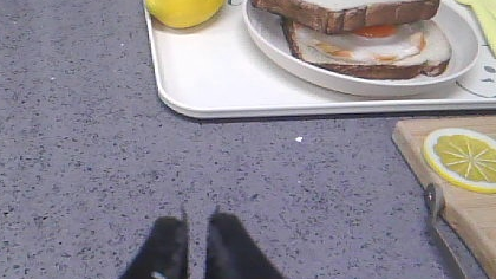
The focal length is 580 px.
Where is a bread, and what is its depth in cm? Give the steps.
Pixel: (339, 2)
Opposite edges: (252, 4), (438, 4)
Apparent size = 438 - 252 = 186 px
Actual size ≈ 15.2 cm
Depth = focal length · actual size / apparent size = 580 · 15.2 / 186 = 47.4 cm
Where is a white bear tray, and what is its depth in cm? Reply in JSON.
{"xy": [213, 73], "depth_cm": 46.3}
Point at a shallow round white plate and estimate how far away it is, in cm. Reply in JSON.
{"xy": [465, 52], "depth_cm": 48.5}
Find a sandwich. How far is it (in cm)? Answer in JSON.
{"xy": [350, 25], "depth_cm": 43.4}
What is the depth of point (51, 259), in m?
0.312
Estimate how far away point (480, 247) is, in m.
0.327
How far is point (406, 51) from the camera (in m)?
0.469
